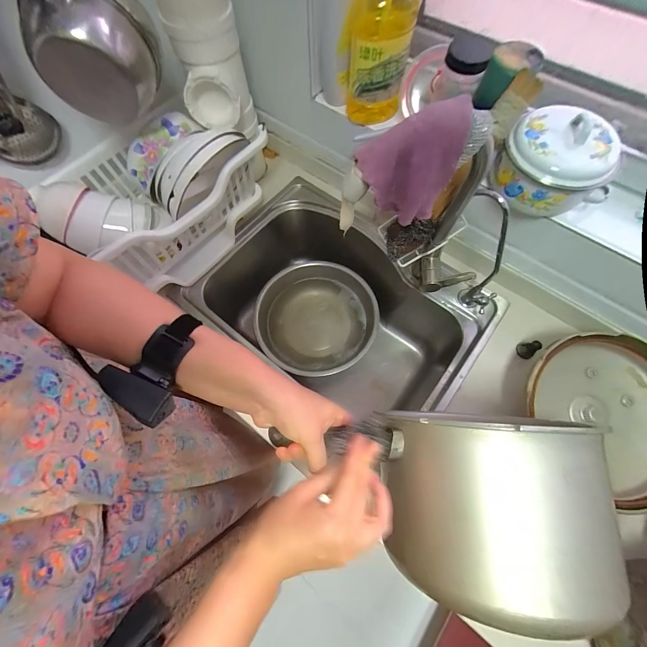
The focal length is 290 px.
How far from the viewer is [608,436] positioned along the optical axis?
515 mm

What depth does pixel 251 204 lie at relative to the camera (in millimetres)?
660

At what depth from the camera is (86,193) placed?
1.708 ft

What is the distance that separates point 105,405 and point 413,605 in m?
1.386

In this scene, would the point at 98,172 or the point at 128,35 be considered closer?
the point at 128,35

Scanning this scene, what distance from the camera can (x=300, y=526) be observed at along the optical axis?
253 millimetres

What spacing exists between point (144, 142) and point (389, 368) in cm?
93.2

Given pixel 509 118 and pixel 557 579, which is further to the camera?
pixel 509 118

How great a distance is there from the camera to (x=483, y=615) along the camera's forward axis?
25.0 cm

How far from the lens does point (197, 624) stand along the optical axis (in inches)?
8.83

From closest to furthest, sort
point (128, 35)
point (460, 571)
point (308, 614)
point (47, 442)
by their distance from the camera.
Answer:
point (47, 442), point (460, 571), point (128, 35), point (308, 614)

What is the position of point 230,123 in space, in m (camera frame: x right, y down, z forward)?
(-0.185, -0.396, 0.574)

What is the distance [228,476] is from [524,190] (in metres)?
0.649

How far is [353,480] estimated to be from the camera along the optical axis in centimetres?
27.4

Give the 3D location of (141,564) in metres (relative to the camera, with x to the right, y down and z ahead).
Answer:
(-0.184, 0.244, 0.293)

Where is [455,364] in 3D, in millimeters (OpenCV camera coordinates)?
(258, 79, 564)

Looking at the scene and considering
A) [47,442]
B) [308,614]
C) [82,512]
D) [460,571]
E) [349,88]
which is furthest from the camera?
[308,614]

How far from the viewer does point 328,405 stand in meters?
0.314

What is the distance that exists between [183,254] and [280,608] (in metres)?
1.480

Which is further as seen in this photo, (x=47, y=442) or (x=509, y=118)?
(x=509, y=118)

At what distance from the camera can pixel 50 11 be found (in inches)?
13.79

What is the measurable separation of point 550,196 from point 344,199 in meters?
0.307

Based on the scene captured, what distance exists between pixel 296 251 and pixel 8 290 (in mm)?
645
